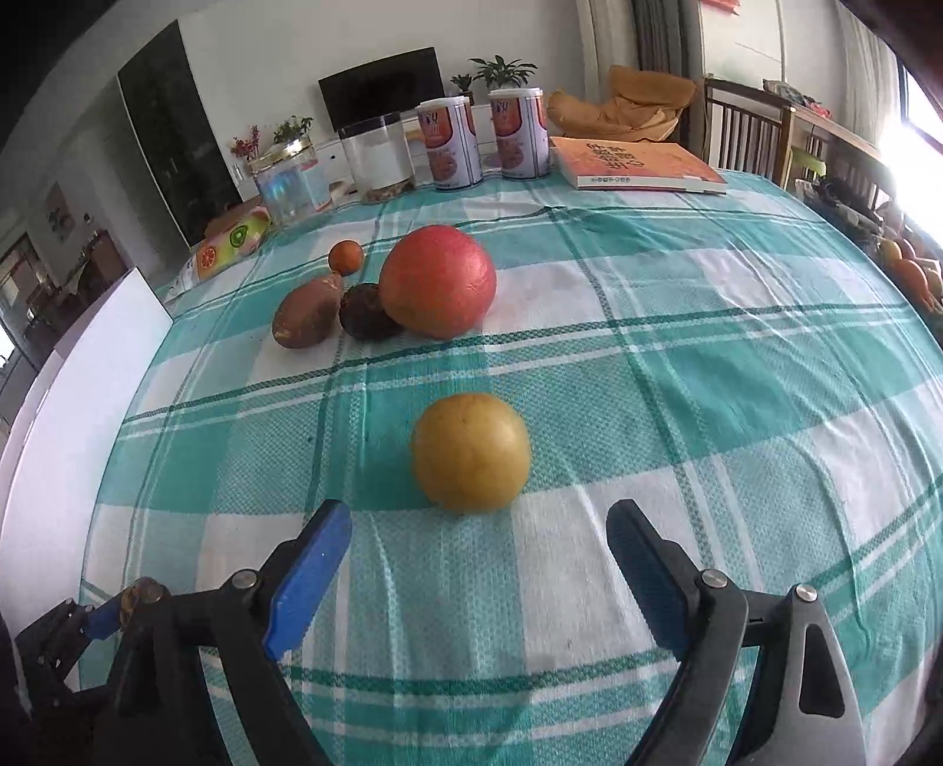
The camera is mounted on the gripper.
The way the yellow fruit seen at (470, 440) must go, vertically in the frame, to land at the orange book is up.
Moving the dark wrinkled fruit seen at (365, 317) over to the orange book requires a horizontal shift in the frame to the right.
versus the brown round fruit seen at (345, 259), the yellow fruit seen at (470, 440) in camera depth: closer
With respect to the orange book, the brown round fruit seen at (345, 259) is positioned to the left in the frame.
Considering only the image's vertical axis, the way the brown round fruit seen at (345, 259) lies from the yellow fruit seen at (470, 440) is up.
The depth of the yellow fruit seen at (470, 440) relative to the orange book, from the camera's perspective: closer.
